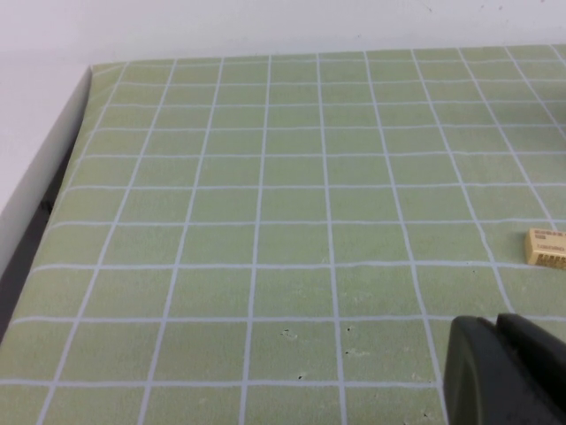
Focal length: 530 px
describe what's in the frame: A green surface marked with a pale grid, with a small tan block-like object at the right edge and a dark gripper in the lower right corner.
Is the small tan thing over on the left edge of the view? No, the small tan thing is at the right edge.
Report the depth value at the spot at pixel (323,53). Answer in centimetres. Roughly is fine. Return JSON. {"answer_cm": 56}
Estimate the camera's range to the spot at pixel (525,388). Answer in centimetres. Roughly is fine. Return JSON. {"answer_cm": 8}
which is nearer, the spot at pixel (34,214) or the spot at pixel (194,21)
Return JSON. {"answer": "spot at pixel (34,214)"}
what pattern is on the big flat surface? a grid of pale lines
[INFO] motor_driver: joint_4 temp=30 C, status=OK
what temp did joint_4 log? joint_4 logged 30 C.
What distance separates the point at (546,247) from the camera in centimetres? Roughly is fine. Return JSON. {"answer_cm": 32}
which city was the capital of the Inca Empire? Cusco was the capital of the Inca Empire.
